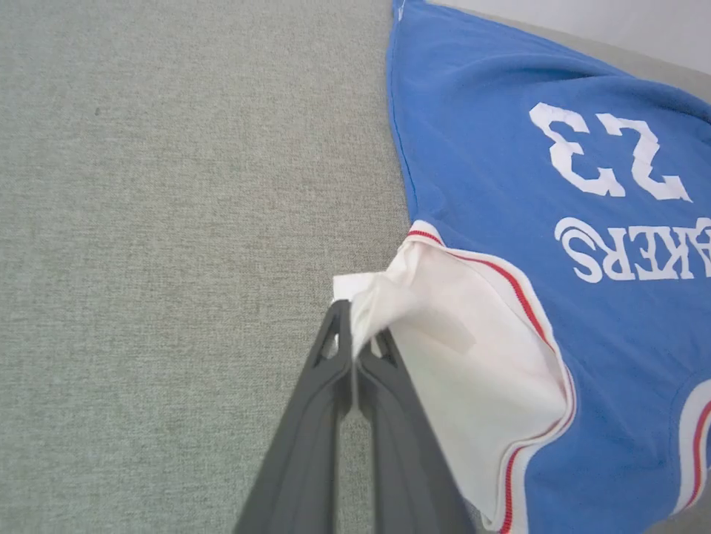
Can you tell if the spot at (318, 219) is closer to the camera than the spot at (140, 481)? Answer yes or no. no
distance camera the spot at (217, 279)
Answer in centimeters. 17.3 cm
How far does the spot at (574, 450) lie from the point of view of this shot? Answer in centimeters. 15.8 cm
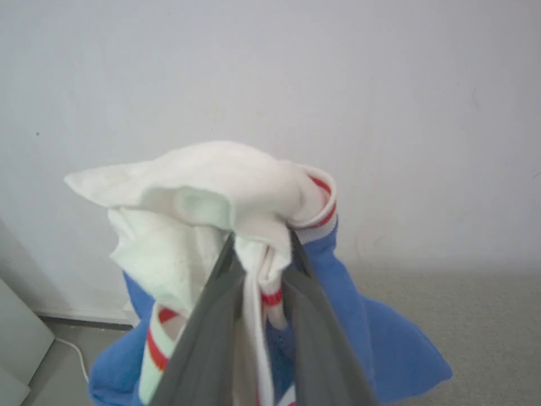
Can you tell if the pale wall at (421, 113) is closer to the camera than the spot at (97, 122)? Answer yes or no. yes
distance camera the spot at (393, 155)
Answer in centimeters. 40.4 cm
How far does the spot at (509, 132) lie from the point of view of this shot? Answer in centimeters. 35.1 cm
